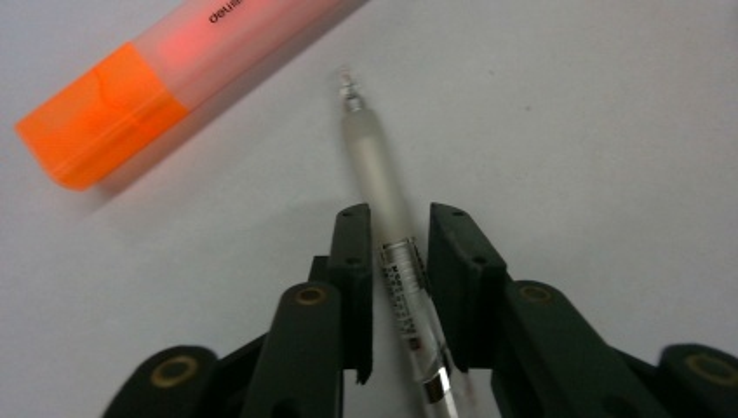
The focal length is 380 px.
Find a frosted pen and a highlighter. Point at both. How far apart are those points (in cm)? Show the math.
Frosted pen: pixel (416, 317), depth ≈ 9.1 cm
Highlighter: pixel (86, 131), depth ≈ 10.4 cm
Difference across the image ≈ 10.2 cm
Depth difference = 10.4 - 9.1 = 1.3 cm
Straight-line distance = √(difference across the image² + depth difference²) = √(10.2² + 1.3²) = 10.3 cm
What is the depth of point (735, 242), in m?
0.11
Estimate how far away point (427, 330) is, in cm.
9.1
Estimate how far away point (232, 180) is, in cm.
11.7
